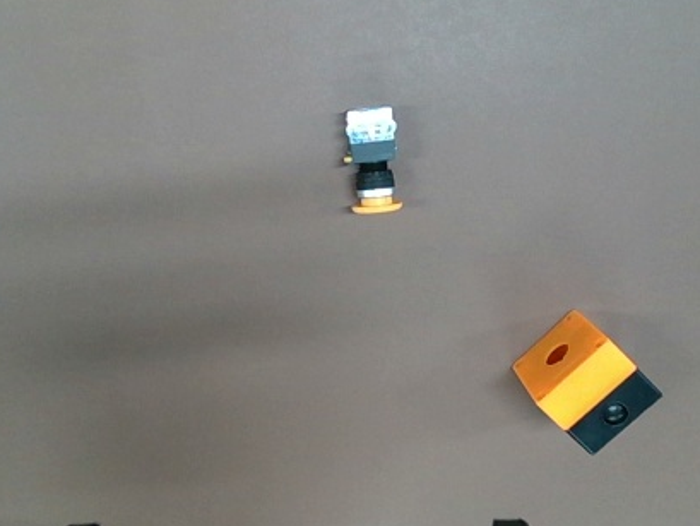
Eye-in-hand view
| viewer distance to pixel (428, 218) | 53 centimetres. |
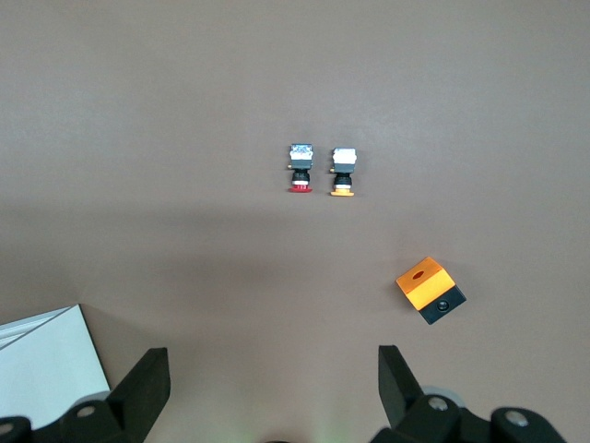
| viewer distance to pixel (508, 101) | 57 centimetres. |
